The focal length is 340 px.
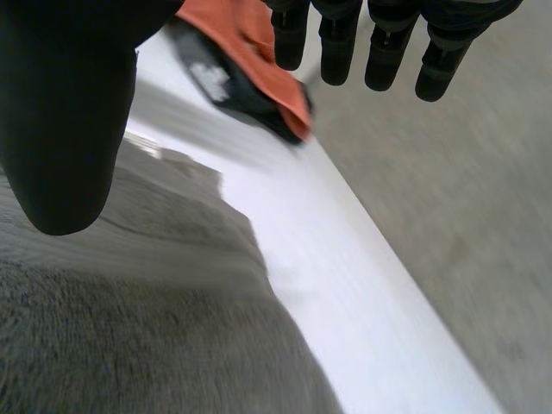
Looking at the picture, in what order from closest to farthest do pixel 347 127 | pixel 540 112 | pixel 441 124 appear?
1. pixel 540 112
2. pixel 441 124
3. pixel 347 127

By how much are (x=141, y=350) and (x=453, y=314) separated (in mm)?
615

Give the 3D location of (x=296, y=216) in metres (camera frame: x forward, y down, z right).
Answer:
(0.448, 0.017, 0.030)

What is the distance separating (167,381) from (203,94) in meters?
0.411

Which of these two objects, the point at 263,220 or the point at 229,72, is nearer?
the point at 263,220

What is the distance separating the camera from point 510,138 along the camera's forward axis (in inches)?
24.52

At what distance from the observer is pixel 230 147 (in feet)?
1.464

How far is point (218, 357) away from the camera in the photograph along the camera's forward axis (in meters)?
0.214

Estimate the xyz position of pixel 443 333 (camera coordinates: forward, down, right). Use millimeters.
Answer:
(594, 228, 301)

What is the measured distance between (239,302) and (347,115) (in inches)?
27.79

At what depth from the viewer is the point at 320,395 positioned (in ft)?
0.847

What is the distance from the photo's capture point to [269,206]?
41.4cm

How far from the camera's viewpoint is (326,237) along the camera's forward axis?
47.6 centimetres

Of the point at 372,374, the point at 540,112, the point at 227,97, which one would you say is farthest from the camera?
the point at 540,112

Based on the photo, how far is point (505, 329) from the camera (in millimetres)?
571

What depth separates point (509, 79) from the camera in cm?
64.3

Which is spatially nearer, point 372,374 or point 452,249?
point 372,374

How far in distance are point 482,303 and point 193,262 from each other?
56.9 cm

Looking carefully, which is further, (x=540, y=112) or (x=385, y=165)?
(x=385, y=165)

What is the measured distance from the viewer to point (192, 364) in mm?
197

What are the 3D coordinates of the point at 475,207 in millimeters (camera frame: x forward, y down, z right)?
(636, 6, 382)

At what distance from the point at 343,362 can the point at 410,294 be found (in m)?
0.341

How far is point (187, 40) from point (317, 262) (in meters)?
0.382
